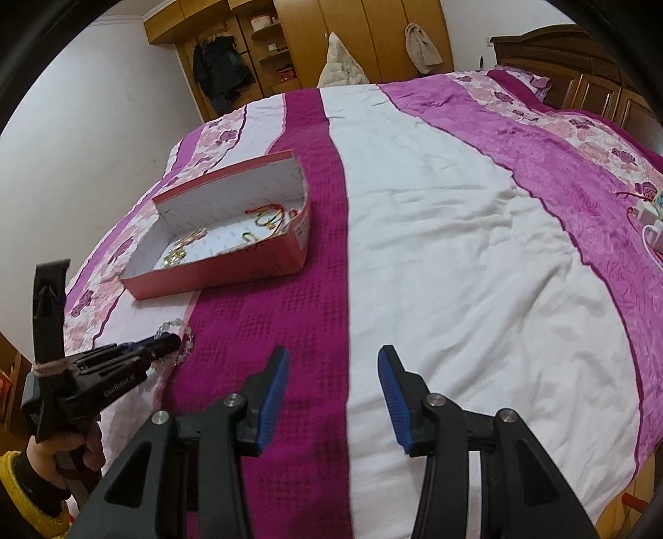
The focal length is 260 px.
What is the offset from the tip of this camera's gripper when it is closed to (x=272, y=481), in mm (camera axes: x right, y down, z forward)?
(-41, 92, 1)

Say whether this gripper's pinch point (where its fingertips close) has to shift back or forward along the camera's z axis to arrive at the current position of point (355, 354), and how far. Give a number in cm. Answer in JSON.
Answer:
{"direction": "forward", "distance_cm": 5.2}

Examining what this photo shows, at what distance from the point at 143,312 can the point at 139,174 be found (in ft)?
7.132

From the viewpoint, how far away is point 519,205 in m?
0.252

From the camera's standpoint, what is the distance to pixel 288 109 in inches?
36.99

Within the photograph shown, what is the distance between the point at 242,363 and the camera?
196 mm

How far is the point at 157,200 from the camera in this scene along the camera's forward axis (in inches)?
13.48

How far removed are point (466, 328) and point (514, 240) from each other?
0.132 metres

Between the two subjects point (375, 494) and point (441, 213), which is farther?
point (441, 213)

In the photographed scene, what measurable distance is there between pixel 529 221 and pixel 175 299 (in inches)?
17.62

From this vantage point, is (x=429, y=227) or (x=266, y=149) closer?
(x=429, y=227)

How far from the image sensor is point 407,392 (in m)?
0.082

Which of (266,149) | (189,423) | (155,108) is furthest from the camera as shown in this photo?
(155,108)

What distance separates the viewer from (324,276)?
244mm

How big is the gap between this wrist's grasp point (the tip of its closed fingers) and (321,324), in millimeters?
77

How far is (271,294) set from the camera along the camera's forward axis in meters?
0.246

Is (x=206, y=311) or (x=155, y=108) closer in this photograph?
(x=206, y=311)

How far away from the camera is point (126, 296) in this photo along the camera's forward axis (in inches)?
12.42

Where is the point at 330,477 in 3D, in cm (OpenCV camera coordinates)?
(-0.1, 11.8, 12.7)

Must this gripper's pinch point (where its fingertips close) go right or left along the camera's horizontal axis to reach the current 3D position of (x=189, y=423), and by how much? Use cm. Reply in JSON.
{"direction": "left", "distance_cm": 4.9}

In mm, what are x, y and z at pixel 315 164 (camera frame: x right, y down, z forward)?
(-31, -242, 456)

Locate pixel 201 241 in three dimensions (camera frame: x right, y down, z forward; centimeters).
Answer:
(-20.2, -7.2, 35.3)

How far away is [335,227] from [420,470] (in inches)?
10.11

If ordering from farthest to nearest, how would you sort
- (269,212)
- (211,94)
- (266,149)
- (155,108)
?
(211,94) > (155,108) > (266,149) > (269,212)

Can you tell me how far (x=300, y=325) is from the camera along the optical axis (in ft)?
0.689

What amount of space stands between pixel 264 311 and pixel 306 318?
0.146 ft

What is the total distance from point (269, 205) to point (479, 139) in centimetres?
48.5
